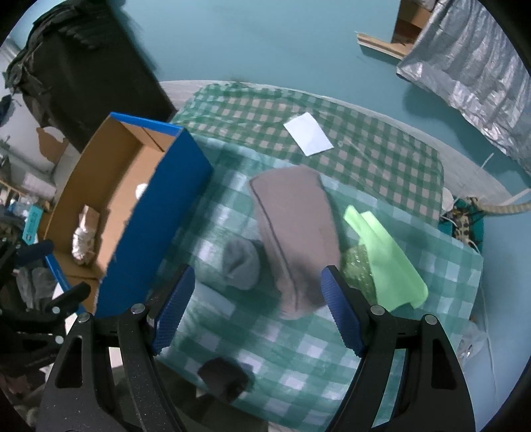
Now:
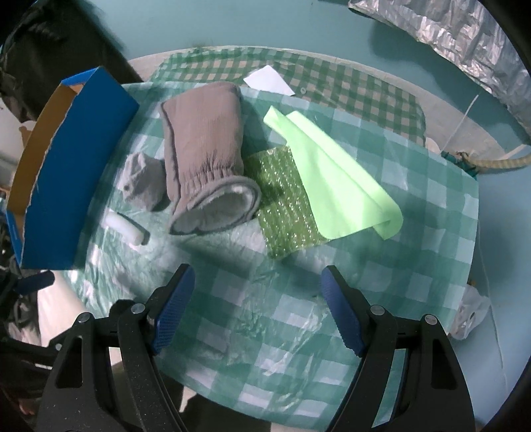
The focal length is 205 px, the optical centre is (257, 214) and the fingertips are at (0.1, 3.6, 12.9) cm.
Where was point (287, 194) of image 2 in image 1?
[361, 284]
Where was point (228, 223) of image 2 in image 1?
[319, 305]
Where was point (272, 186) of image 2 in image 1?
[353, 279]
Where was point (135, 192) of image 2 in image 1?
[236, 276]
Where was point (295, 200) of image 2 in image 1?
[366, 289]
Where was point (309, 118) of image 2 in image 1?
[377, 218]
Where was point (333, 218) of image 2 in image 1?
[387, 299]
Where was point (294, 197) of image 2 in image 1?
[366, 287]
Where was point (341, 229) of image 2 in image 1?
[391, 305]
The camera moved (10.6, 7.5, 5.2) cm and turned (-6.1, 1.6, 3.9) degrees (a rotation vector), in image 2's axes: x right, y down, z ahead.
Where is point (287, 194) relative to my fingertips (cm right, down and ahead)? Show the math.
Match in image 1: (361, 284)
Lens distortion: too large to triangulate
Depth by eye ≈ 18.9 cm
Right of the camera = (x − centre x) × depth / focal length = (287 − 257) × 18.9 / 205 = 2.8 cm
Down from the camera = (y − centre y) × depth / focal length = (194 − 214) × 18.9 / 205 = -1.8 cm
From the fingertips = (right, down, depth) − fingertips = (2.8, -1.8, 18.9) − (0.1, 3.6, 12.9) = (2.7, -5.4, 6.0) cm
Is that point where the fingertips would close? no
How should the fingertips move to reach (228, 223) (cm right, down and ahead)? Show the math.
Match in image 1: (319, 305)
Lens distortion: too large to triangulate
Depth by eye ≈ 19.8 cm
Right of the camera = (x − centre x) × depth / focal length = (228 − 257) × 19.8 / 205 = -2.8 cm
Down from the camera = (y − centre y) × depth / focal length = (223 − 214) × 19.8 / 205 = 0.9 cm
From the fingertips = (right, down, depth) − fingertips = (-2.8, 0.9, 19.8) − (0.1, 3.6, 12.9) = (-2.9, -2.7, 6.9) cm
Is that point where the fingertips would close? no
